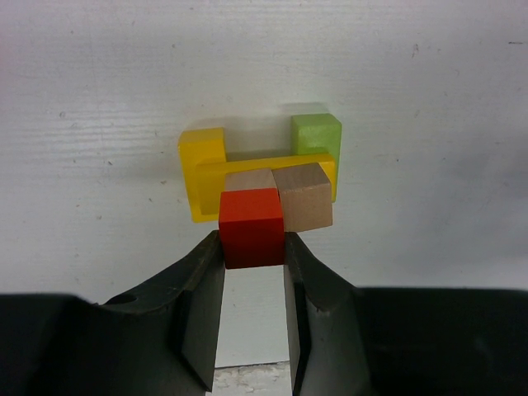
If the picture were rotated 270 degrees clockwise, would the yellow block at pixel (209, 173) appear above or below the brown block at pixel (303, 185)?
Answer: Below
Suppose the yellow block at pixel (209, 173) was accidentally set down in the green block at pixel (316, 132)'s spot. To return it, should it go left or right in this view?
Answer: Left
